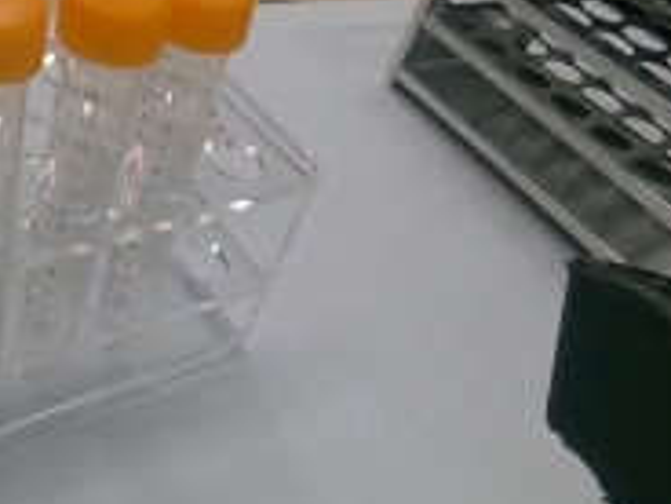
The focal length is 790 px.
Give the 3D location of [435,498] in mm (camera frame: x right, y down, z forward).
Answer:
(29, 73, 241)

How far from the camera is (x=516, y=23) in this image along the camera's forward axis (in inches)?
16.50

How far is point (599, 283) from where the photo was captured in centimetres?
9.7

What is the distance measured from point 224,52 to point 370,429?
0.441 ft

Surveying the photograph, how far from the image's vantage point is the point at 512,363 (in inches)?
11.79

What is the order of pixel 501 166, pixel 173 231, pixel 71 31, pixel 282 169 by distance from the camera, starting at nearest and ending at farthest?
pixel 71 31
pixel 173 231
pixel 282 169
pixel 501 166

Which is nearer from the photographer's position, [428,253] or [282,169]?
[282,169]

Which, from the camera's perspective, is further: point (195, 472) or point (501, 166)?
point (501, 166)

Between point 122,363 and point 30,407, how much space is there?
31mm

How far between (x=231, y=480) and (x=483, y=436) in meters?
0.090

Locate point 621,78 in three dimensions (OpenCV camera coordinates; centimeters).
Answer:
(10.7, -6.6, 33.5)

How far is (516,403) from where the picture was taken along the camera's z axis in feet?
0.935

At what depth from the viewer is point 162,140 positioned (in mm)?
176

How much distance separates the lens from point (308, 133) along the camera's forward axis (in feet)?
1.201

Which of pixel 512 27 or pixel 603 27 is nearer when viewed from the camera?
pixel 603 27

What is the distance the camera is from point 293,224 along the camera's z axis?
220 mm

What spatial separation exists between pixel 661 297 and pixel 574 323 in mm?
13

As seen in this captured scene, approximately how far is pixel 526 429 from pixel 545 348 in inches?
1.73

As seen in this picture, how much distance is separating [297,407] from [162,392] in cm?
4.3

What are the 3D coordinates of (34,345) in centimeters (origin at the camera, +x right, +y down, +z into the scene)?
(-7.6, 2.4, 19.1)

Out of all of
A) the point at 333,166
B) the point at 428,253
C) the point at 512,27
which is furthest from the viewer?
the point at 512,27

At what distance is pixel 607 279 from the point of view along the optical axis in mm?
96

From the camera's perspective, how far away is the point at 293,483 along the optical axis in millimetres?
226
